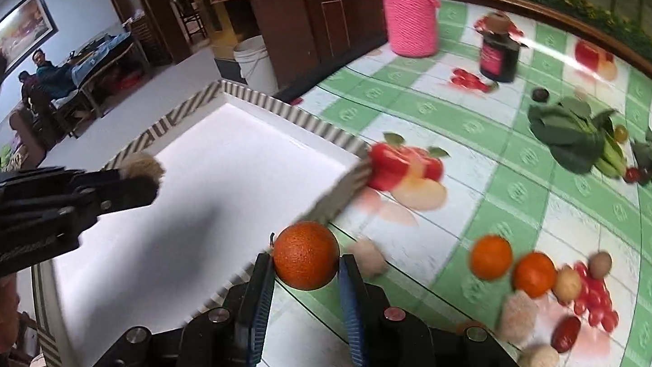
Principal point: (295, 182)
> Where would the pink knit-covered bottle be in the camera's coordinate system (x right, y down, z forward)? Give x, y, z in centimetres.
(14.2, -24.1, 29.8)
